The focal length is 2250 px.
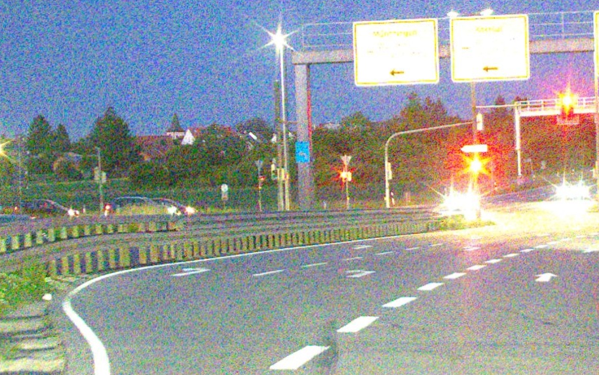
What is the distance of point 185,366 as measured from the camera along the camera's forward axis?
20612 mm

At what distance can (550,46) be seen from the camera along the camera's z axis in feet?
259

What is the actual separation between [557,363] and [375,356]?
1.88 metres

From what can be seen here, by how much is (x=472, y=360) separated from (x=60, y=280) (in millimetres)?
16685

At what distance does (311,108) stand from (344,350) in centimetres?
5719

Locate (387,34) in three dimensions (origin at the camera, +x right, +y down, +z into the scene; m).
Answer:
(3.14, -5.41, 80.01)

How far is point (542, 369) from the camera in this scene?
65.9 feet

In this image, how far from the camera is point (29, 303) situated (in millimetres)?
33272

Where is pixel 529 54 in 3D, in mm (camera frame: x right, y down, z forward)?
(8131, -4641, 79020)

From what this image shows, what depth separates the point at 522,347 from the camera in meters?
23.4

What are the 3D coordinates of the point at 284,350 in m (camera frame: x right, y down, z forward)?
(-0.15, 1.64, 22.85)

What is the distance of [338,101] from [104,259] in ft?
112

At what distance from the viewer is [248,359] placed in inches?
850

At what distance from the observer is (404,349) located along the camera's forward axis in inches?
902

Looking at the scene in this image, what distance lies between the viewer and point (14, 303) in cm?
3250

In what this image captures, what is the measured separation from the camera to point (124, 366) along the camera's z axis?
2058 cm
